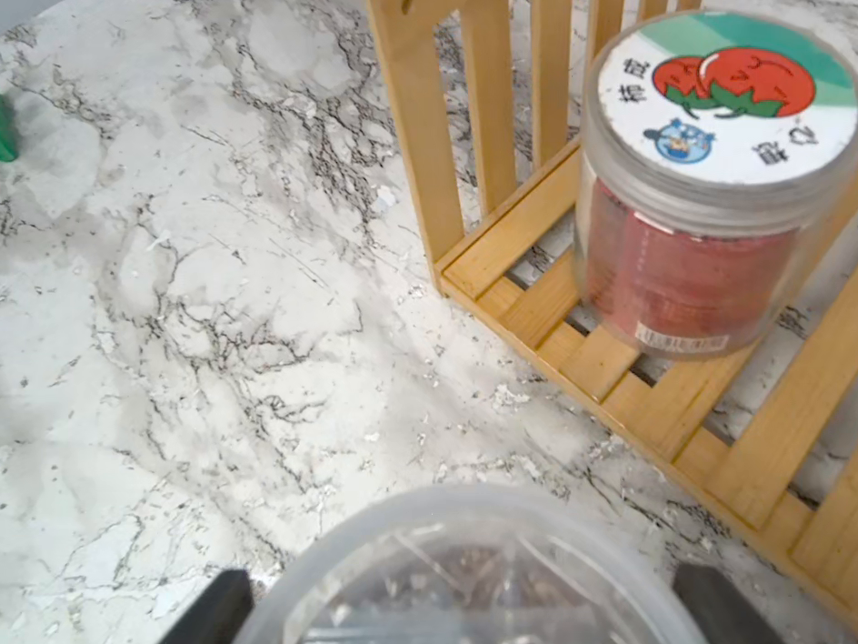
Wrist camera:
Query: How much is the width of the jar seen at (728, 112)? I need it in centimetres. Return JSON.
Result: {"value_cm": 7.2}
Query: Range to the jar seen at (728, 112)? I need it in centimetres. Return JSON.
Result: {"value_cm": 18.3}
